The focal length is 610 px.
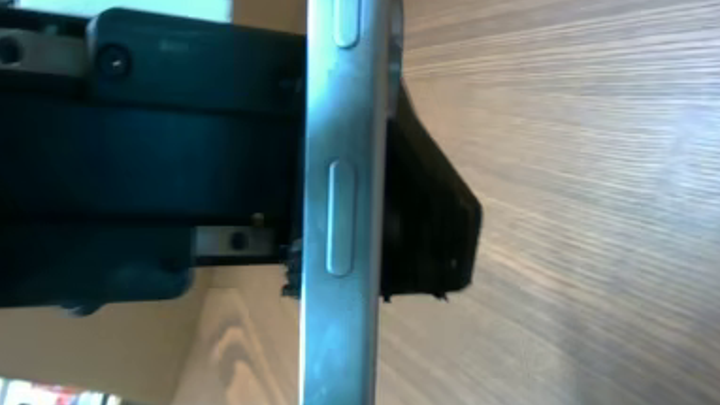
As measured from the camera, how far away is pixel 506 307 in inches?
12.53

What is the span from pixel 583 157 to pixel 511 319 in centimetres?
8.7

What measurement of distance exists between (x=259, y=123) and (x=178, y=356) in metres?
0.766

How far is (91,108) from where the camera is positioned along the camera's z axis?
0.426ft

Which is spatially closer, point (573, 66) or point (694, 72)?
point (694, 72)

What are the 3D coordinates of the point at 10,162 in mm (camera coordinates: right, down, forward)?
(-77, -9, 131)

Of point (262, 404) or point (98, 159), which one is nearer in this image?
point (98, 159)

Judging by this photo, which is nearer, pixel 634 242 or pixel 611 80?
pixel 634 242

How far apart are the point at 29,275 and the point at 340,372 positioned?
0.326 feet

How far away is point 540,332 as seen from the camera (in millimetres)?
293

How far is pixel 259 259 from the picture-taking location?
0.171 metres

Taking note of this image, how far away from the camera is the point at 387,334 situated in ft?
1.340

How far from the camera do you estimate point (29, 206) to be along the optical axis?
13.5 centimetres

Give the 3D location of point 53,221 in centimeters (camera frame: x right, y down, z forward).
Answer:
(-7.0, 0.4, 13.5)

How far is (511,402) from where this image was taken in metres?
0.295

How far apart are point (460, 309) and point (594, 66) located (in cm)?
14.6

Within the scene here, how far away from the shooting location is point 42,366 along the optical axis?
0.765 meters

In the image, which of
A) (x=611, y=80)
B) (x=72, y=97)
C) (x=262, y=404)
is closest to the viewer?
(x=72, y=97)

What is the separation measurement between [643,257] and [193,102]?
0.664 feet

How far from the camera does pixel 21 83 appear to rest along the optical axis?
0.410ft

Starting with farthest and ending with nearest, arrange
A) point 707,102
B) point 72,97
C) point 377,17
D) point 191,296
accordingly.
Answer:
1. point 191,296
2. point 707,102
3. point 72,97
4. point 377,17

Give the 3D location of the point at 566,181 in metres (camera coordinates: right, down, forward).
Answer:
(0.102, -0.010, 0.307)

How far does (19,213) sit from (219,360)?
1.992 ft
